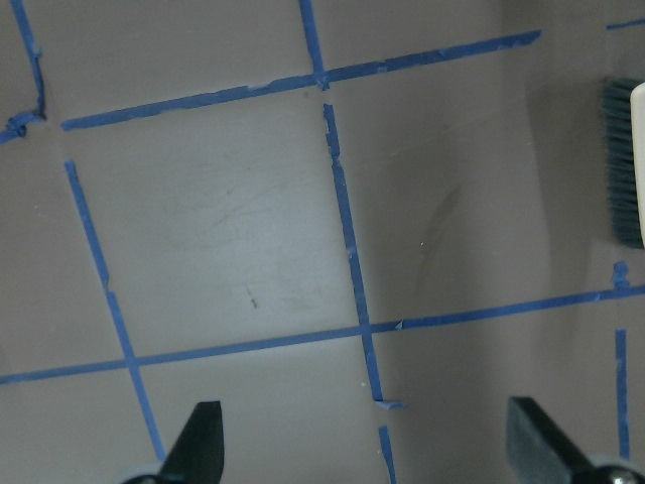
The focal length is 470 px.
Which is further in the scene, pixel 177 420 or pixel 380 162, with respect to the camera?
pixel 177 420

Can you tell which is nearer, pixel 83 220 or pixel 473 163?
pixel 473 163

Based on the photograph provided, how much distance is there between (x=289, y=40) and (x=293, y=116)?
0.061 m

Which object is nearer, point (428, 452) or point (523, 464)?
point (523, 464)

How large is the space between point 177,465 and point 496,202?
0.371 meters

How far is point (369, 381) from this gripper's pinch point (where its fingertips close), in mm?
321

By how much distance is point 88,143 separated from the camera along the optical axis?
0.418 metres

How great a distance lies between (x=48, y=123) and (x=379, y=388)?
0.397 m

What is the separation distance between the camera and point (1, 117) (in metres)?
0.414

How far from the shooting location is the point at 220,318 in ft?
1.500

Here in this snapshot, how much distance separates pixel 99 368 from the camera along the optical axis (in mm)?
478

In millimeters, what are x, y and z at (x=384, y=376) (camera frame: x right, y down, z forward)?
(59, 133, 467)

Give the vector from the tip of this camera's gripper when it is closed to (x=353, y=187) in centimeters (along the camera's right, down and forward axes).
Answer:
(1.3, -10.8, 25.9)

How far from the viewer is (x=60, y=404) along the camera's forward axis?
49.1 centimetres

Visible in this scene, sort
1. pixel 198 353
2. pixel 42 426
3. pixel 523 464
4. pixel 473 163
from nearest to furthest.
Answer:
pixel 523 464
pixel 473 163
pixel 198 353
pixel 42 426

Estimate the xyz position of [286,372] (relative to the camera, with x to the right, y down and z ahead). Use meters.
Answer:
(-0.039, 0.130, 0.470)

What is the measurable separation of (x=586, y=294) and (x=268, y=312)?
0.300 m

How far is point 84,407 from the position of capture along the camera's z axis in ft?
1.611

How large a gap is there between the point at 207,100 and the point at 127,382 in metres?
0.295

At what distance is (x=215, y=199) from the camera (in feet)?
1.399

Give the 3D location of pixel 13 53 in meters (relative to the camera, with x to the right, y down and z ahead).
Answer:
(-0.268, -0.163, 0.400)

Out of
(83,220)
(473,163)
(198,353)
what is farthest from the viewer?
(198,353)

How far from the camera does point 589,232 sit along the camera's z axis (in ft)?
1.383

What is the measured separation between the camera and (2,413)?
0.497 meters

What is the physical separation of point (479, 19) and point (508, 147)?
10.8cm

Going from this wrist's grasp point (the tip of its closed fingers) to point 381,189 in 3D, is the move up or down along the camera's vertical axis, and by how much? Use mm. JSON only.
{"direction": "up", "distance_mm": 106}

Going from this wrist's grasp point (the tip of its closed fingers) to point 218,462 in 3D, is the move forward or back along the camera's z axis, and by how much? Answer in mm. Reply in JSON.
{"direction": "back", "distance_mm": 21}
